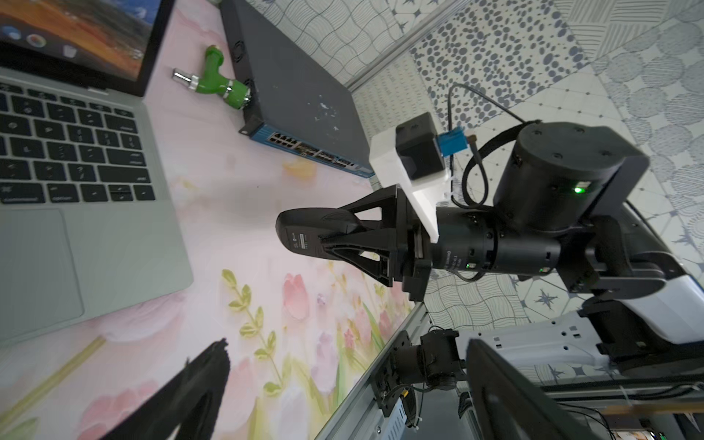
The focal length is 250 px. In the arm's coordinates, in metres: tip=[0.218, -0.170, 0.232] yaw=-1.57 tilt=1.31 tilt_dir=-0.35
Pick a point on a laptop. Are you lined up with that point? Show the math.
Laptop: pixel (94, 249)
Where the gripper would land if it went straight down: (133, 391)
Gap right in the image ≈ -0.074 m
Gap up in the image ≈ 0.090 m
Image right, in the arm's axes = (cos(yaw), sin(yaw)) = (cos(-1.57), sin(-1.57)) = (0.001, -1.000)
Image up, in the arm's axes = (-sin(yaw), cos(yaw)) = (1.000, 0.001)
Move = gap right × image right + gap up × image up = -0.074 × (0.001, -1.000) + 0.090 × (1.000, 0.001) = (0.090, 0.074) m
Target = tip + move = (0.218, -0.170) + (0.090, 0.074) = (0.308, -0.096) m
Distance to move = √(0.090² + 0.074²) = 0.117 m
Lined up (within 0.02 m)? 0.117 ≥ 0.02, so no
